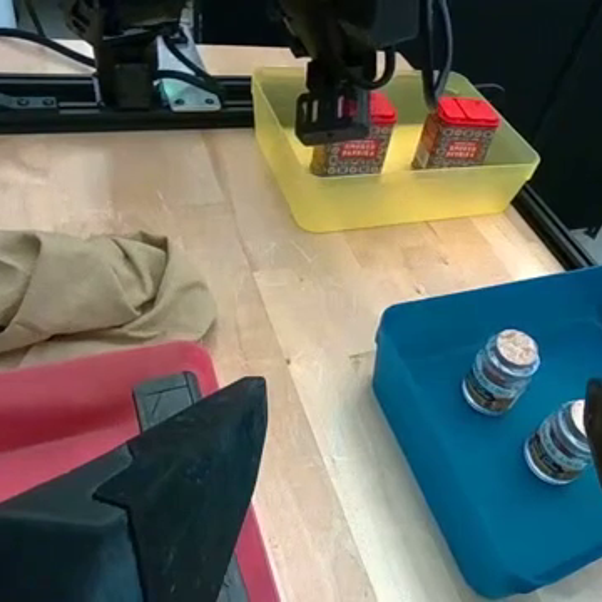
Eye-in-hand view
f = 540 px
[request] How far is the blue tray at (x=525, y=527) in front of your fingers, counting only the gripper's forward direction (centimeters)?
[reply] Around 18.0 centimeters to go.
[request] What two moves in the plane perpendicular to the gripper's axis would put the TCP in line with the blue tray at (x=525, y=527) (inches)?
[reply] It's 3.5 inches to the right and 8.0 inches down in the gripper's frame.
